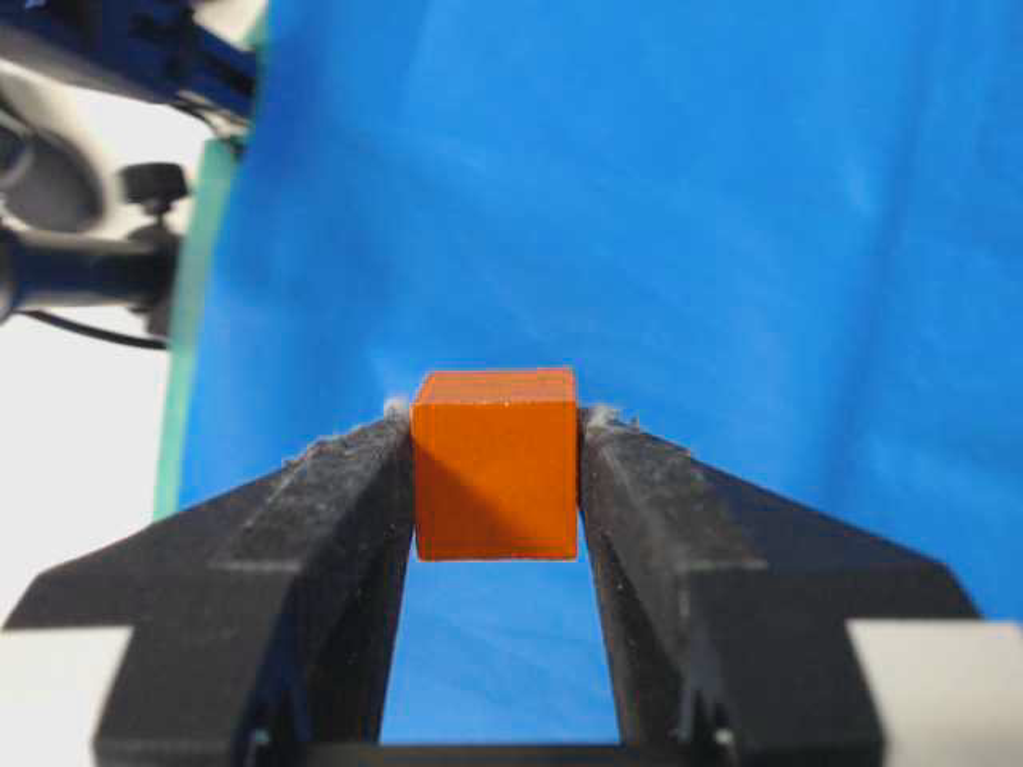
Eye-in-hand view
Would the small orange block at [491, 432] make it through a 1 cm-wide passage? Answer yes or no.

no

